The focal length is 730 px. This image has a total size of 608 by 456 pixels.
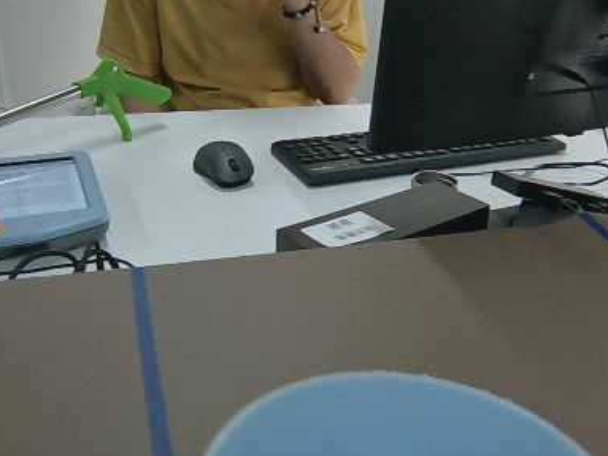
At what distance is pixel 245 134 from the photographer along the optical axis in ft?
3.679

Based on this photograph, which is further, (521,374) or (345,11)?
(345,11)

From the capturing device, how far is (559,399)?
447 millimetres

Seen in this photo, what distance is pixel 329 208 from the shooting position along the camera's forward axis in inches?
35.45

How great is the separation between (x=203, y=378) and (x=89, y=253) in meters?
0.338

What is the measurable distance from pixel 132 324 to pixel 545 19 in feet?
1.607

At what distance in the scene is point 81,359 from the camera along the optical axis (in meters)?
0.462

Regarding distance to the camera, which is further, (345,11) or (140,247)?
(345,11)

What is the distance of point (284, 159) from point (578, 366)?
600 mm

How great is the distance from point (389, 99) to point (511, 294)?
23.1cm

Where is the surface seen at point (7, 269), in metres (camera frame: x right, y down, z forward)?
(-0.297, 0.041, 0.743)

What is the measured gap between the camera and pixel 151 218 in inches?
33.79

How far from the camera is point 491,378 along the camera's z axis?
462 mm

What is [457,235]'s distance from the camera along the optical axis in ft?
2.085

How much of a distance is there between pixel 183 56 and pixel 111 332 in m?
0.876

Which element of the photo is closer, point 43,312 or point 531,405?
point 531,405

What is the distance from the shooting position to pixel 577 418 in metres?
0.431

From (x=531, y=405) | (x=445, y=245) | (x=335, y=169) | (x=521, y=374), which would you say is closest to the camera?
(x=531, y=405)

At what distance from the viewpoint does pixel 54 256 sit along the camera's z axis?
0.773 meters

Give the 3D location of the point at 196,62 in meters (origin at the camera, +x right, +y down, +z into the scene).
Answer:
(-0.189, -0.290, 1.280)

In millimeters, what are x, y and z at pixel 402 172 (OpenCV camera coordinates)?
(135, -76, 996)

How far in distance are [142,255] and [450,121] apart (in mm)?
350

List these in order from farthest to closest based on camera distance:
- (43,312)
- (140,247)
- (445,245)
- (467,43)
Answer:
(140,247)
(467,43)
(445,245)
(43,312)
